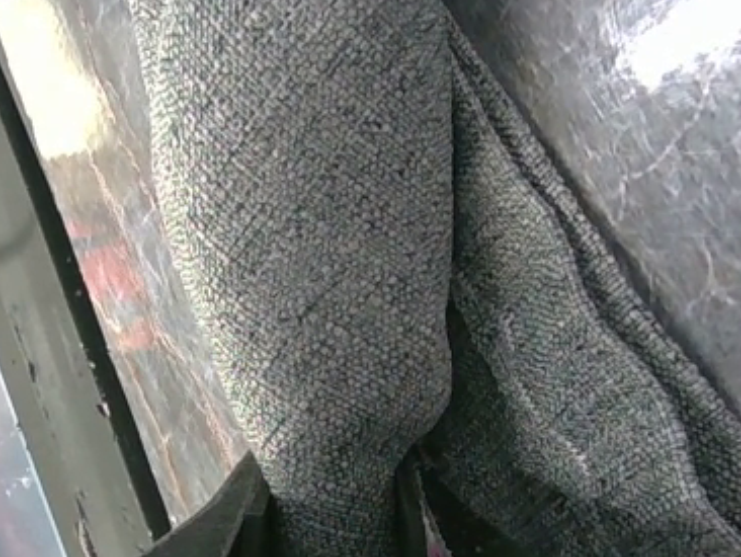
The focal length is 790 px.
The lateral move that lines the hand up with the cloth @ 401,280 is 0.9 centimeters to the right.
